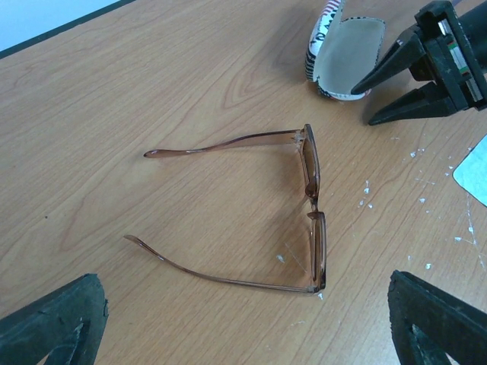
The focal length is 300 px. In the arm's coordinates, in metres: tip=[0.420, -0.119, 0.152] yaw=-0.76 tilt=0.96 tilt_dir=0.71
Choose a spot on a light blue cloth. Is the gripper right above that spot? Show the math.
Light blue cloth: pixel (470, 174)
Going straight down, the gripper lands at: (217, 326)
Error right in the picture ≈ 0.271 m
Error up in the picture ≈ 0.153 m
Picture right, in the arm's axes = (cos(yaw), sin(yaw)) = (cos(-0.76), sin(-0.76)) = (0.725, -0.689)
Picture up, in the arm's axes = (-sin(yaw), cos(yaw)) = (0.689, 0.725)
Move = error right · picture right + error up · picture up = 0.271 · (0.725, -0.689) + 0.153 · (0.689, 0.725) = (0.302, -0.076) m
Target = tip + move = (0.420, -0.119) + (0.302, -0.076) = (0.722, -0.195) m
Distance to move = √(0.302² + (-0.076)²) = 0.311 m
Lined up (within 0.02 m)? 0.311 ≥ 0.02, so no
